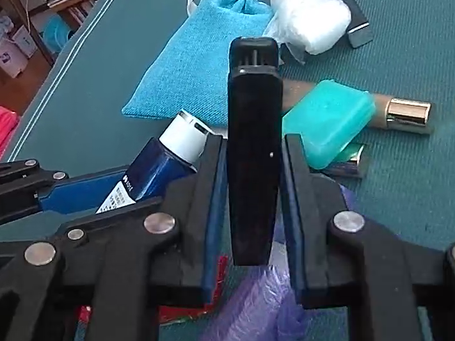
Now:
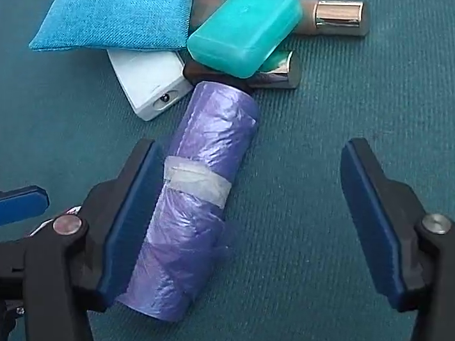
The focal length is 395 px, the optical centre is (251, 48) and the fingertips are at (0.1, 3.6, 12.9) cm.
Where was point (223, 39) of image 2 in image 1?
[304, 135]
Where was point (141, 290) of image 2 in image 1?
out of view
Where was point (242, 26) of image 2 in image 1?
[321, 123]
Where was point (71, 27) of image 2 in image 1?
[163, 100]
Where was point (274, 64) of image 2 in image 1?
[347, 156]
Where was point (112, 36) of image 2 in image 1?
[202, 114]
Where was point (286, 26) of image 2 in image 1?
[360, 123]
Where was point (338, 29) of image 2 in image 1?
[406, 126]
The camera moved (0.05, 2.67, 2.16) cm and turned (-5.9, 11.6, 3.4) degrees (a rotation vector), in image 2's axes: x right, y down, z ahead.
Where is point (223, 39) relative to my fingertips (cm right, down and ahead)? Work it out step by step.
Same point in image 1: (304, 135)
Lens distortion: small
Corrected for the turn = (304, 135) rotated by (5.9, -11.6, -3.4) degrees = (227, 92)
Parallax in y = 92 - 39 = 53 px
Pixels from centre = 92 - 48 = 44 px
Depth = (focal length × move down - pixels from centre × move ahead) / parallax = (395 × 2.67 - 44 × 2.16) / 53 = (1054.65 - 95.04) / 53 = 959.61 / 53 = 18.1 cm
Right of the camera = (x - centre x) × depth / focal length = (223 - 251) × 18.1 / 395 = -1.3 cm
Down from the camera = (y - centre y) × depth / focal length = (39 - 48) × 18.1 / 395 = -0.4 cm
From the fingertips = (right, down, depth) - fingertips = (-1.3, -0.4, 18.1) - (0.1, 3.6, 12.9) = (-1.4, -4.0, 5.2) cm
Would the fingertips close on that exact spot? no
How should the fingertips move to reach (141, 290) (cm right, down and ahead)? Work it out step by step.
Same point in image 1: out of view, so can't triangulate
Depth by eye ≈ 13.3 cm
Right of the camera ≈ -4.4 cm
Down from the camera ≈ 9.8 cm
From the fingertips = (right, down, depth) - fingertips = (-4.4, 9.8, 13.3) - (0.1, 3.6, 12.9) = (-4.5, 6.2, 0.4) cm
Would the fingertips close on that exact spot? no
